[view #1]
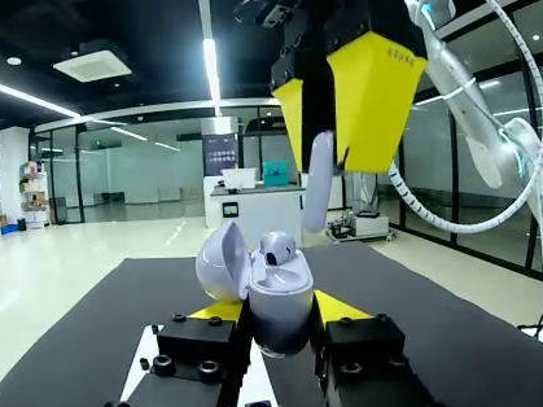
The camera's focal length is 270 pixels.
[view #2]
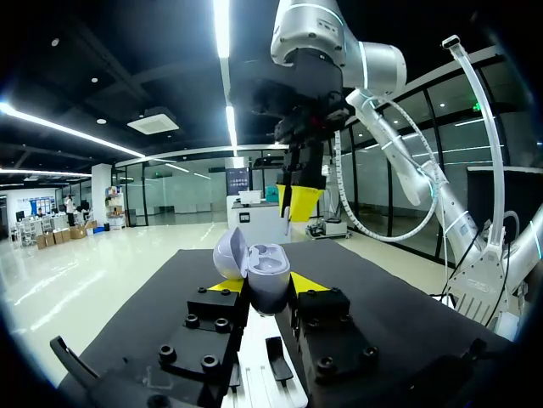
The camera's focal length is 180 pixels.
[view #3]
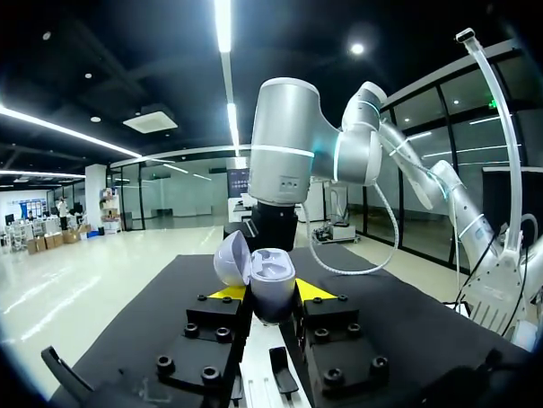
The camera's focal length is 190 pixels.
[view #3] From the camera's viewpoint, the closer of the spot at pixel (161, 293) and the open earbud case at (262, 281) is the open earbud case at (262, 281).
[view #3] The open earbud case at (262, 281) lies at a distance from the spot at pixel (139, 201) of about 587 cm.
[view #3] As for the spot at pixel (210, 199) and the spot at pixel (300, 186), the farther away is the spot at pixel (210, 199).
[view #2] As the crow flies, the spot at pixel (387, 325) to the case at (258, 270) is 29 cm.
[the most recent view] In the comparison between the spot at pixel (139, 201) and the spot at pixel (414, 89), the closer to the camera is the spot at pixel (414, 89).
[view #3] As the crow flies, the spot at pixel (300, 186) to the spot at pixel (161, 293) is 44 cm.
